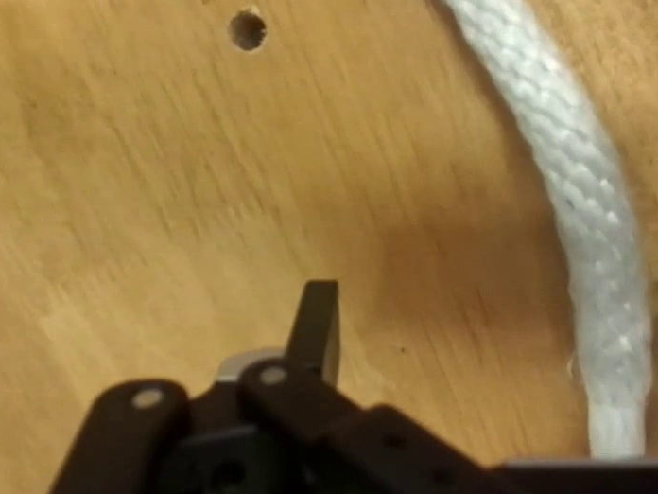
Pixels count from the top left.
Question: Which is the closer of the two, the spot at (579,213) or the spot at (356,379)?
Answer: The spot at (579,213).

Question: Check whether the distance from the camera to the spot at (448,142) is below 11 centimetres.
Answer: No.

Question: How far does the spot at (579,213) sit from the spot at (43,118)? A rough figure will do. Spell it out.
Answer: Fourteen centimetres.

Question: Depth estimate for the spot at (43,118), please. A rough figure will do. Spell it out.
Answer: Nineteen centimetres.

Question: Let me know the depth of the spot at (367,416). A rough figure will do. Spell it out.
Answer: Ten centimetres.

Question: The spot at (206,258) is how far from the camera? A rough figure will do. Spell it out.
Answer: Nineteen centimetres.

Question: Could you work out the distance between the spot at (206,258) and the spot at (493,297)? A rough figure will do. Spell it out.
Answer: Eight centimetres.

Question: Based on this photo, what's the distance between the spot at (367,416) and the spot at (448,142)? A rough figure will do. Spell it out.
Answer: Nine centimetres.

